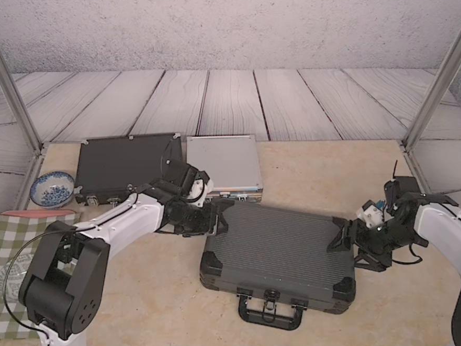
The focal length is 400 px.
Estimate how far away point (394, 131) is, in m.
1.246
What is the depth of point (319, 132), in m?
1.249
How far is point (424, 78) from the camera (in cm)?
109.2
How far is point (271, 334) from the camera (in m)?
0.860
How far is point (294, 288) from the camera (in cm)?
83.7
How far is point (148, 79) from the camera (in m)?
1.099
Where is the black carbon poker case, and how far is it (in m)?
(111, 166), 1.117 m
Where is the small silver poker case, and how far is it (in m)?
(234, 162), 1.109 m
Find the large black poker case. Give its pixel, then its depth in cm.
(279, 264), 86.7 cm
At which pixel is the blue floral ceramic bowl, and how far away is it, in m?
(54, 189), 1.104 m
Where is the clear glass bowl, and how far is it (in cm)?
(9, 285), 90.7 cm
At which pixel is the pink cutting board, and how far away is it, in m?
(45, 212), 1.059 m
